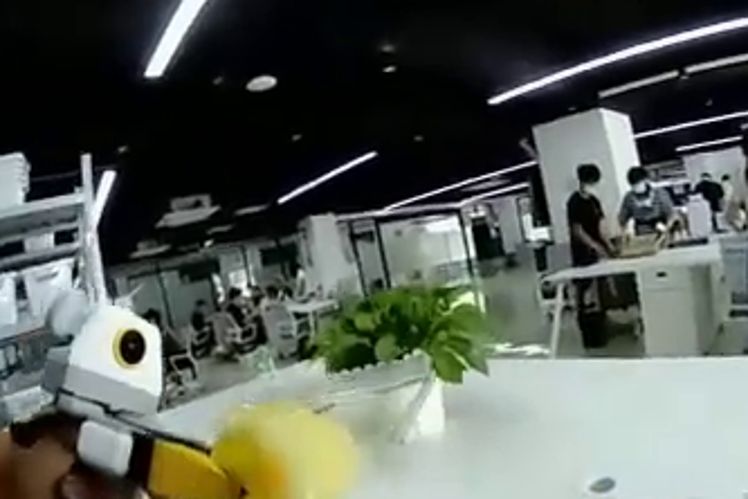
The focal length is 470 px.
[request] narrower than 0.5 m, the potted plant?
[reply] yes
